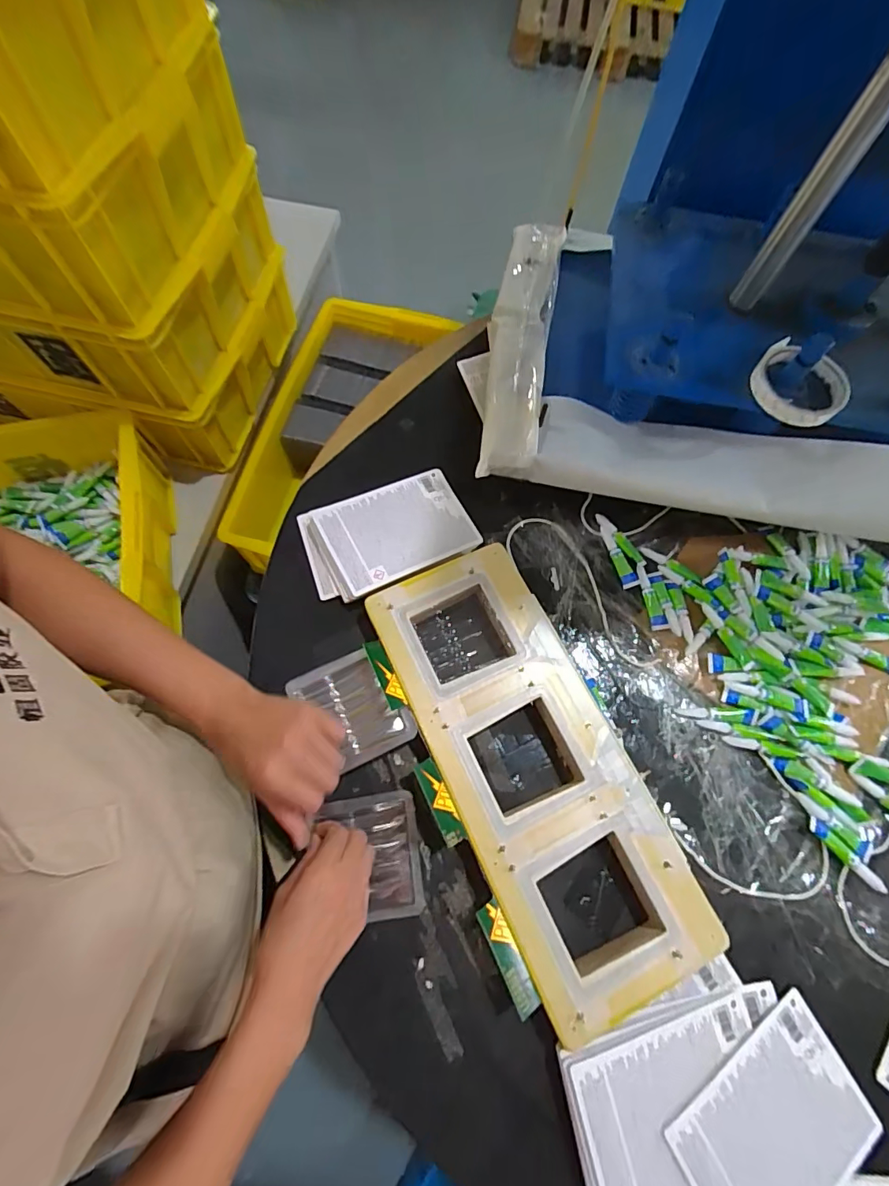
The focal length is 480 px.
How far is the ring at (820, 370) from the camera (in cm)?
48.6
